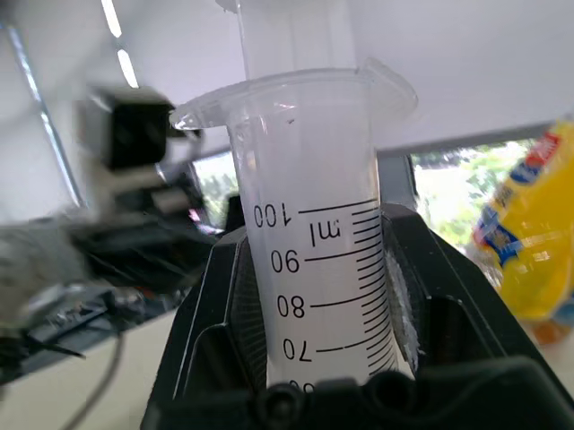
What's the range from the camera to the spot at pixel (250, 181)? about 3.2 inches
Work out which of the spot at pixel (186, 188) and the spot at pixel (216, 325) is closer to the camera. the spot at pixel (216, 325)
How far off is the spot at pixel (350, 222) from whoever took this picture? about 3.0 inches
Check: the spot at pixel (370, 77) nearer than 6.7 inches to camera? yes
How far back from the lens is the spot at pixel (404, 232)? about 3.0 inches
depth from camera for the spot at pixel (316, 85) about 2.9 inches
